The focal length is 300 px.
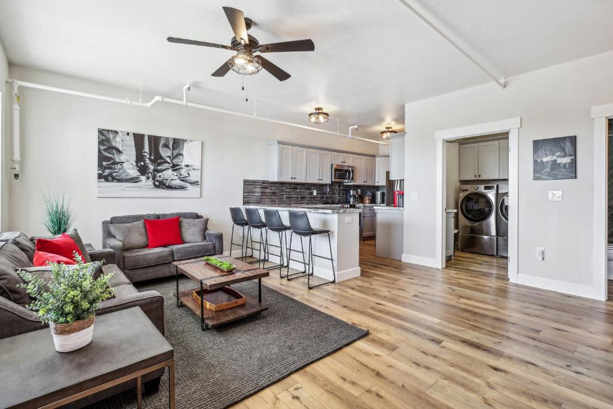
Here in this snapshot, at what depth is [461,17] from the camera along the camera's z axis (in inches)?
106

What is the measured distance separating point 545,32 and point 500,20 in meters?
0.60

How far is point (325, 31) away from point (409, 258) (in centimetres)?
380

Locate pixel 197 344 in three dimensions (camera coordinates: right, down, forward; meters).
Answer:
(-0.86, 1.09, 2.38)

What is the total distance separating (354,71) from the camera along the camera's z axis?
3906 millimetres

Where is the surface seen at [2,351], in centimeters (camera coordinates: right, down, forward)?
(-128, 62, 128)

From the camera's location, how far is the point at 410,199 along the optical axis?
523 cm

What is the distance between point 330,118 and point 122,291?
5.02m

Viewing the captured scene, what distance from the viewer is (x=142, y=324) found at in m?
1.57

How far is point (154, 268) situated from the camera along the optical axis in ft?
13.0

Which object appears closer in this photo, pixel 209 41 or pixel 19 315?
pixel 19 315

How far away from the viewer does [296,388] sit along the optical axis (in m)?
1.86

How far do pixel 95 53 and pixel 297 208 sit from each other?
3261mm

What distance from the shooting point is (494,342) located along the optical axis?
2426 mm

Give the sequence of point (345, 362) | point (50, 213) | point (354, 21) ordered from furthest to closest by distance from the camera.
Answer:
point (50, 213) → point (354, 21) → point (345, 362)

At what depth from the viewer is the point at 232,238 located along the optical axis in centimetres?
574

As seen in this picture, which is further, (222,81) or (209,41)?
(222,81)

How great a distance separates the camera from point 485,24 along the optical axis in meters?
2.81

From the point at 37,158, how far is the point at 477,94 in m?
6.04

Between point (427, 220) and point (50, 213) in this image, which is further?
point (427, 220)

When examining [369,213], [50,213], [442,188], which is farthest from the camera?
[369,213]

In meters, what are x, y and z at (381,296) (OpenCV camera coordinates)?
(0.86, 1.06, 3.49)

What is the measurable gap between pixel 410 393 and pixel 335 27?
9.92 feet
